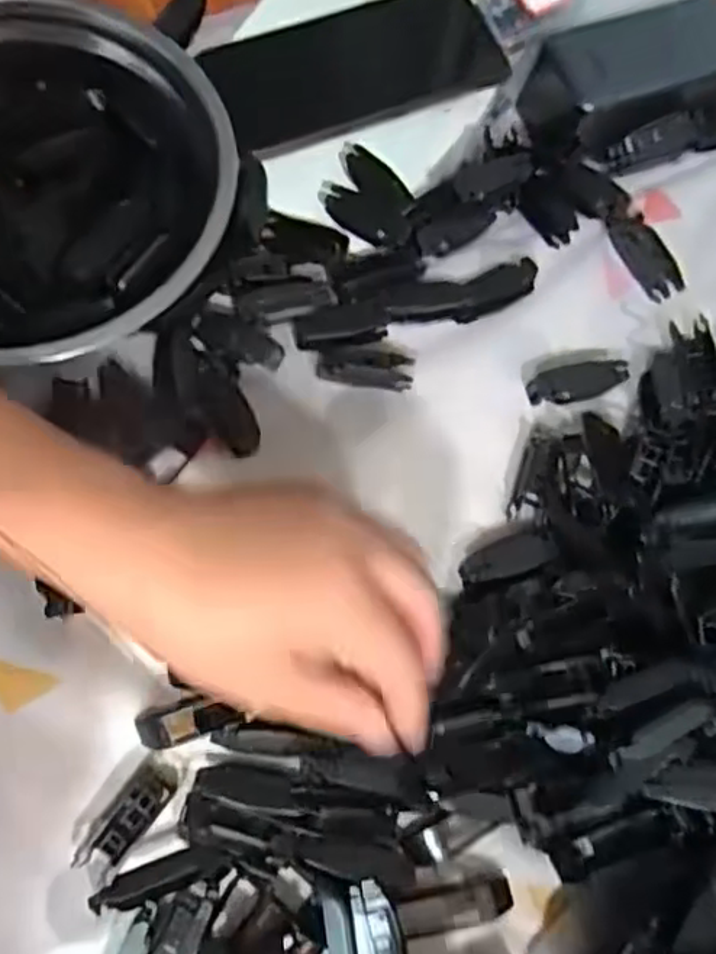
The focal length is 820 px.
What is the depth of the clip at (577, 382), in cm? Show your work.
Opposite edges: (526, 392), (628, 371)
Physical size ≈ 5.4 cm
Size in the image = sqrt((628 - 526)^2 + (392 - 371)^2) = 104 px
Distance from the camera = focal length * physical size / size in the image = 820 * 5.4 / 104 = 42.6 cm
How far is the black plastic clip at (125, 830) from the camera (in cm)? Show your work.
Opposite edges: (160, 755), (75, 868)
Physical size ≈ 5.9 cm
Size in the image = sqrt((160 - 75)^2 + (868 - 755)^2) = 141 px
Distance from the camera = focal length * physical size / size in the image = 820 * 5.9 / 141 = 34.3 cm
